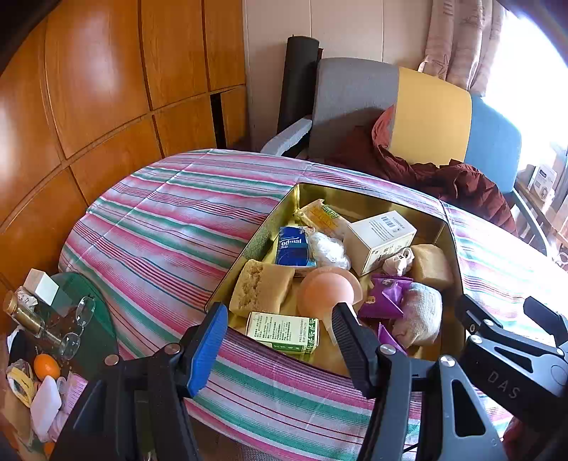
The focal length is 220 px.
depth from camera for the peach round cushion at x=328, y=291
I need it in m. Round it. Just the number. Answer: 0.23
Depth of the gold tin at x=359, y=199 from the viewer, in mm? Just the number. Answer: 345
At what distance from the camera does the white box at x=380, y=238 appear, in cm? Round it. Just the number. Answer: 25
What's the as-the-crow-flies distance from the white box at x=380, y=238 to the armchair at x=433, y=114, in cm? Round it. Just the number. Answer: 89
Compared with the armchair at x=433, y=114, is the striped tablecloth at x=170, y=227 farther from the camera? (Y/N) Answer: N
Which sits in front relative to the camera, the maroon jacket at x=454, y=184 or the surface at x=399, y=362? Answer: surface at x=399, y=362
